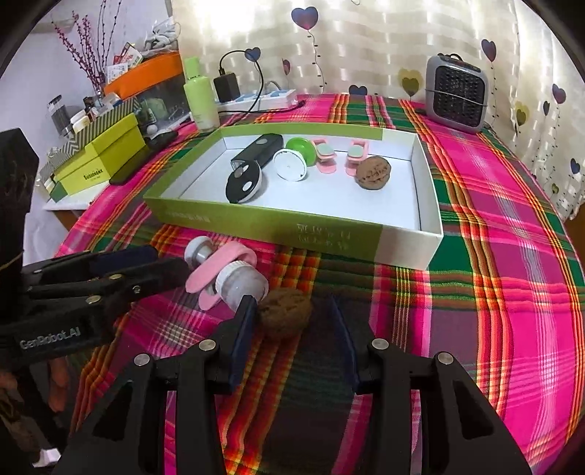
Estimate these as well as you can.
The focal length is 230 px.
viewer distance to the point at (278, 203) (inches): 7.5
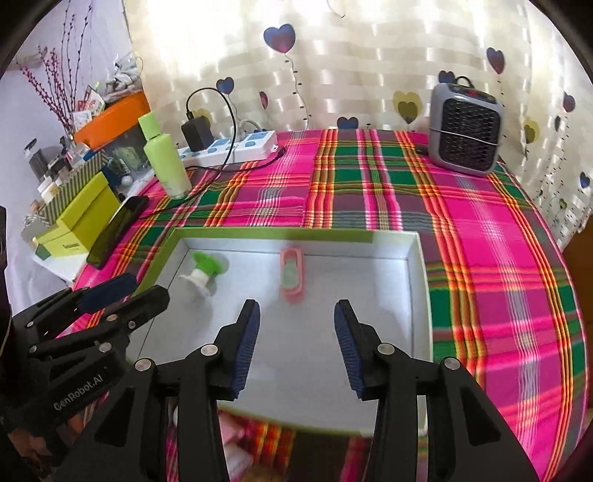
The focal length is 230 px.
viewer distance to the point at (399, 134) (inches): 14.4
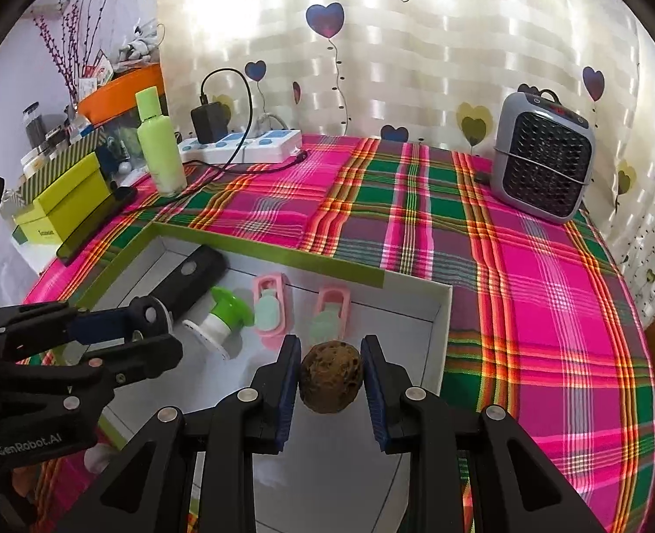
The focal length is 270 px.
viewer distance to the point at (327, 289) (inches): 5.9
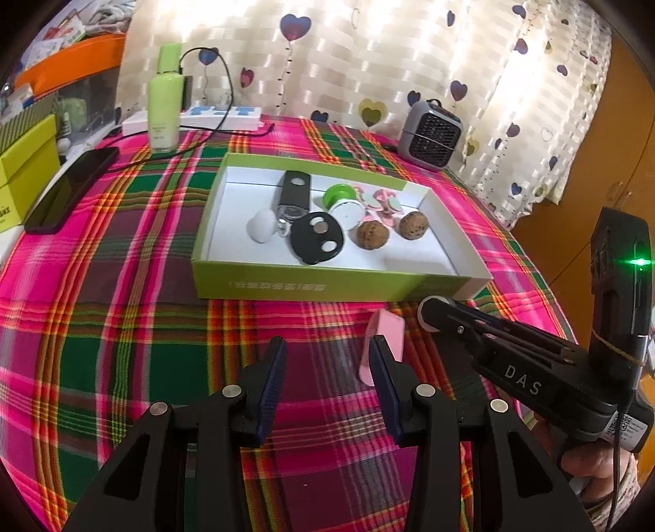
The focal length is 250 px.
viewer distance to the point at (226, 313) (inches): 5.8
